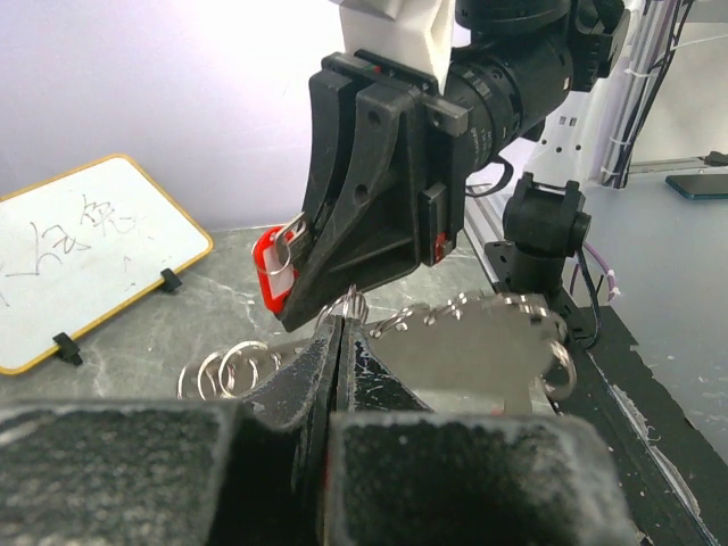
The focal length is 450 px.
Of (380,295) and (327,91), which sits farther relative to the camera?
(380,295)

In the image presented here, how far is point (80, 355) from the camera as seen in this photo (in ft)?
1.740

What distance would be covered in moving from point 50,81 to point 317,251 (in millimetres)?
670

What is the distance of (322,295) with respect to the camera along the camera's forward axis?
22.6cm

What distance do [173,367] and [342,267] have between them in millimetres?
369

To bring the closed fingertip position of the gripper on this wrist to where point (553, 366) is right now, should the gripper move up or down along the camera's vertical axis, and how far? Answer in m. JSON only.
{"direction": "down", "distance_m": 0.078}

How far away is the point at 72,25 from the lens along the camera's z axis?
23.77 inches

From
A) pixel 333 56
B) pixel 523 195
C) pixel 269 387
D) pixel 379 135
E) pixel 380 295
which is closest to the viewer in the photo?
pixel 269 387

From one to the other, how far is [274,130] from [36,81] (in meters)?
0.344

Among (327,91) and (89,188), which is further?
(89,188)

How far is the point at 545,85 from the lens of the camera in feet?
0.780

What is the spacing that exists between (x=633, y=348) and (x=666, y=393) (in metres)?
0.059

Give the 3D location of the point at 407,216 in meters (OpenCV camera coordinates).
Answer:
(0.022, -0.029, 0.216)

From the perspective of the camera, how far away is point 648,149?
0.951 meters

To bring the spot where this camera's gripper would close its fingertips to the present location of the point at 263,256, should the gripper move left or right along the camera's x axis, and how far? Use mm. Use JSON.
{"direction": "left", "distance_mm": 45}

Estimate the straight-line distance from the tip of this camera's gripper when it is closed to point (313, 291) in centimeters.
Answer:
7.6

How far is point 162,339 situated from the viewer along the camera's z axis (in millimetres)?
544

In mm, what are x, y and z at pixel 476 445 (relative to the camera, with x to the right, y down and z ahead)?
(8, 12, 33)

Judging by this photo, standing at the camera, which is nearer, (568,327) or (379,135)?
(379,135)

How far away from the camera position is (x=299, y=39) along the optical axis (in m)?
0.640

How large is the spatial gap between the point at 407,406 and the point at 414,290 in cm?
51.3

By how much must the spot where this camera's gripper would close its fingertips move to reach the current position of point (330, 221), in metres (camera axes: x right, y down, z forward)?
(-0.016, -0.044, 0.058)

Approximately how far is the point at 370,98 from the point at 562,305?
1.445 ft

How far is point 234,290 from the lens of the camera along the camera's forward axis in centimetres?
61.2

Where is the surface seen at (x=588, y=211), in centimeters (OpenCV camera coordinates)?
(36.6, -10.6, 71.8)

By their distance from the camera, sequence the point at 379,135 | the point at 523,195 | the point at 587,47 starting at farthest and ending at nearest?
the point at 523,195 > the point at 587,47 > the point at 379,135

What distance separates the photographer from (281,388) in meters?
0.087
